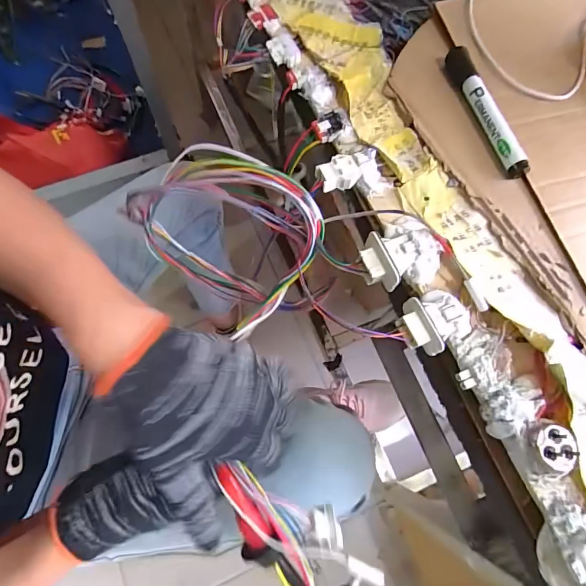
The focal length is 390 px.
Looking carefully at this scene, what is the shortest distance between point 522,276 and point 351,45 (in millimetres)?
263

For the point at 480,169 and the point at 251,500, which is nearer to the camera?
the point at 251,500

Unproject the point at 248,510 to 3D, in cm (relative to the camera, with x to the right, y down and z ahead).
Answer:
(-2.9, 14.2, 25.5)

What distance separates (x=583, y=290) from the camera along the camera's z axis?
0.292m

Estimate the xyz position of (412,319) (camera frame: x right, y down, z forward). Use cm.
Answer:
(8.3, 1.9, 27.4)

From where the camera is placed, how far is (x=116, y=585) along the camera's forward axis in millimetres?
872

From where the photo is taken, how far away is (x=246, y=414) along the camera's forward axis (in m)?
0.244

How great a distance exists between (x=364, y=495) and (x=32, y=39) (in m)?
1.616

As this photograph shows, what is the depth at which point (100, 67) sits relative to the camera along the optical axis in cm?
118.3

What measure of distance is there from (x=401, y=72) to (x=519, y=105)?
0.351 ft

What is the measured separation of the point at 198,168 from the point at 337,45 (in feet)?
0.665

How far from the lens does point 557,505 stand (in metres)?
0.249

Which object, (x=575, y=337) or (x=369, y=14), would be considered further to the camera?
(x=369, y=14)

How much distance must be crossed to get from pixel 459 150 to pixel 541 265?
0.116m

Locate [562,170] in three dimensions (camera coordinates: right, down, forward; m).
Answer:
(0.222, -0.101, 0.322)

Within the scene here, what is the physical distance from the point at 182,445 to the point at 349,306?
98.0 cm

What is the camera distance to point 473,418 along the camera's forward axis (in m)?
0.286

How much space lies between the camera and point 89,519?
0.796 feet

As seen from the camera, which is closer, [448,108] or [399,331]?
[399,331]

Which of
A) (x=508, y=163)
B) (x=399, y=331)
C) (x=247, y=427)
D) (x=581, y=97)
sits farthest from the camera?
(x=581, y=97)

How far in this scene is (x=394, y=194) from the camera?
0.324m

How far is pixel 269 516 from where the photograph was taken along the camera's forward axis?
0.834 feet

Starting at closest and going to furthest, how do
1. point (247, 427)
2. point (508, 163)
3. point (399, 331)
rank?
point (247, 427), point (399, 331), point (508, 163)
